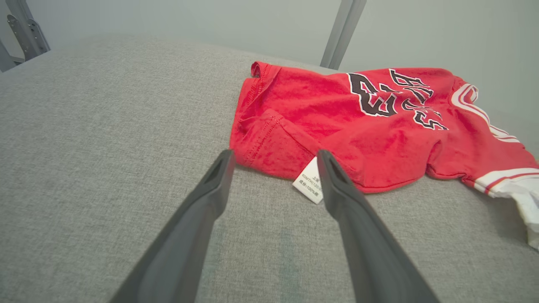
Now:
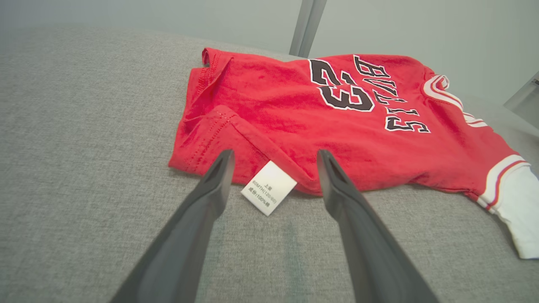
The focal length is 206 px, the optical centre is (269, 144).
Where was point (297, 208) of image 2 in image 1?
hidden
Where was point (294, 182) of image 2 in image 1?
hidden
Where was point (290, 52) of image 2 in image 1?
[321, 64]
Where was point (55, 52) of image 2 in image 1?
[125, 60]
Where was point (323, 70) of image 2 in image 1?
[362, 83]
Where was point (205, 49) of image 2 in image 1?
[256, 63]
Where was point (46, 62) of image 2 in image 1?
[118, 68]
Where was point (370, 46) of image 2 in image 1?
[402, 61]
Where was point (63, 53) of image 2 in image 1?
[131, 61]
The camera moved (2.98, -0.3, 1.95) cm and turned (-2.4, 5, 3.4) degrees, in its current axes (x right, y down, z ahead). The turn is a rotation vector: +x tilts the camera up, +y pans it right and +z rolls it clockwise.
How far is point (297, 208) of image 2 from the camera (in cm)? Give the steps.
Same point in image 1: hidden, so can't triangulate
Depth ≈ 15.1 cm
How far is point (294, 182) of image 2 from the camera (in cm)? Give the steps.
Same point in image 1: hidden, so can't triangulate
Depth ≈ 14.7 cm
